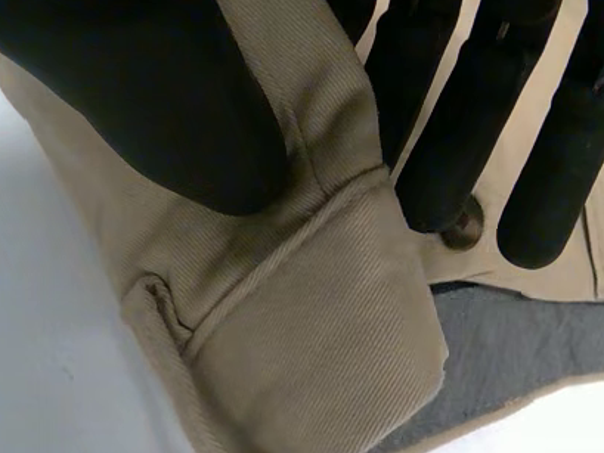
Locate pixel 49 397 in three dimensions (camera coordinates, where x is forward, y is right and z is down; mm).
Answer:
(126, -53, 36)

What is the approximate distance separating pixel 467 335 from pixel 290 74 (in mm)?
113

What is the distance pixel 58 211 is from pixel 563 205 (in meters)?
0.111

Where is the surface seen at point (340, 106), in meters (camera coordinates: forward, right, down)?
(0.104, 0.007, -0.021)

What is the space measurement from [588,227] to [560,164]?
0.416 feet

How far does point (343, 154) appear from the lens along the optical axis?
105 mm

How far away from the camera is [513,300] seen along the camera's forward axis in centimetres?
19.7

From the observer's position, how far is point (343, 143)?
0.343 ft

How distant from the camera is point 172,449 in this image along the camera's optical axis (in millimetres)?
133

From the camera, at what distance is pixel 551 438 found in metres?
0.192

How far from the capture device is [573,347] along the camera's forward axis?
0.676 ft

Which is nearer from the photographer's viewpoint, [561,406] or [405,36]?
[405,36]

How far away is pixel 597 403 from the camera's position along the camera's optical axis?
0.206m

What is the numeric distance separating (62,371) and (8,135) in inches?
2.14

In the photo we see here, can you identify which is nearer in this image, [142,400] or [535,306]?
[142,400]

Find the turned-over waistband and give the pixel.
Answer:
(313, 357)

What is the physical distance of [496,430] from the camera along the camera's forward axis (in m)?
0.182
